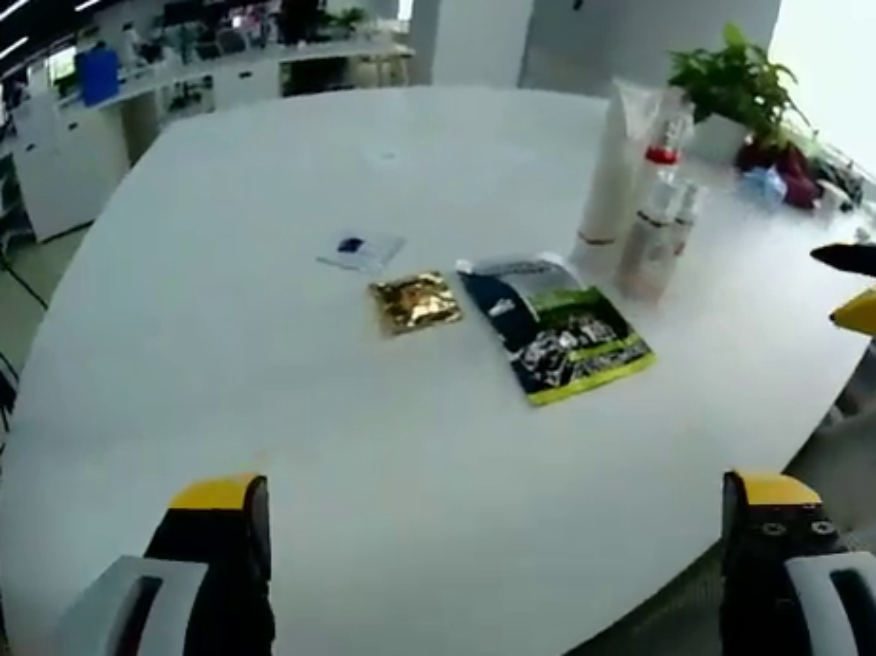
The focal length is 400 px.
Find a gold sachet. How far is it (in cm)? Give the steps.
Location: (418, 300)
Edge pixels: (379, 310), (453, 292)
Size in pixels = √((453 - 379)² + (310 - 292)²) = 76 px
True size ≈ 6.3 cm
Distance from the camera = focal length · true size / size in pixels = 400 · 6.3 / 76 = 33.2 cm
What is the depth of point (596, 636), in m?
0.148
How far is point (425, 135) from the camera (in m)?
0.654
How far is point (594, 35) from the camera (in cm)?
247.6
